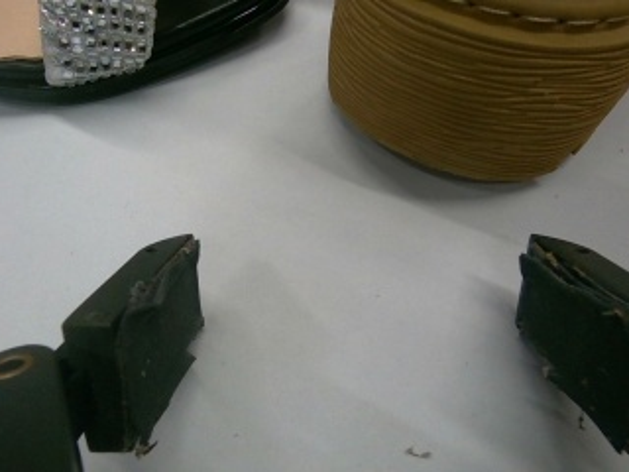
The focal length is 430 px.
- Which sits in front relative to the camera, point (x=578, y=26) or point (x=254, y=138)? Return JSON.
- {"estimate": "point (x=578, y=26)"}
- Distance of point (x=539, y=408) relative to point (x=610, y=278) in meters? Round it. Return JSON.
- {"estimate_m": 0.04}
- Looking at this photo, what's the depth of point (x=610, y=278) in meters? Round it. Return JSON.
- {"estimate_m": 0.07}
